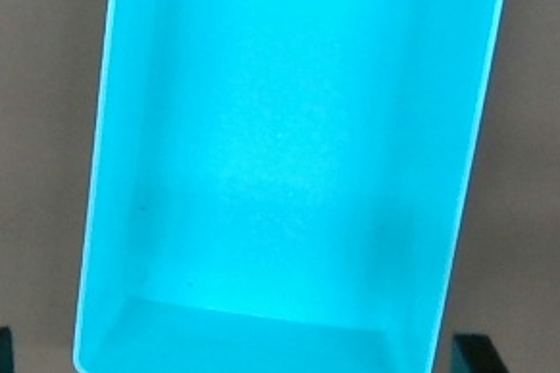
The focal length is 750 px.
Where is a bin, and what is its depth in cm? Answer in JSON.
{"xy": [247, 352], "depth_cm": 53.9}
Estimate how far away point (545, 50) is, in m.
0.554
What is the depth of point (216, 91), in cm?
55.9
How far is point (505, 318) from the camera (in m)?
0.585
